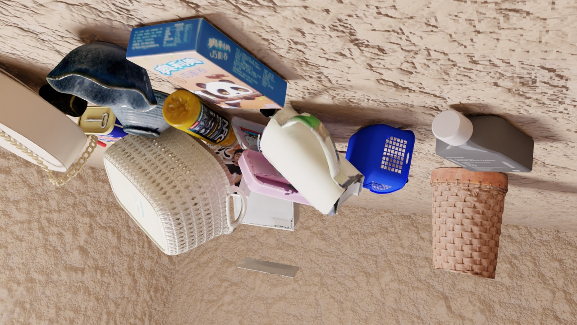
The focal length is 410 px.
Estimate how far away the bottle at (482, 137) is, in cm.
52.2
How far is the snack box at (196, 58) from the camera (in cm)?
42.3
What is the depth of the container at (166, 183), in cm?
71.7
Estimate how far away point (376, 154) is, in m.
0.581
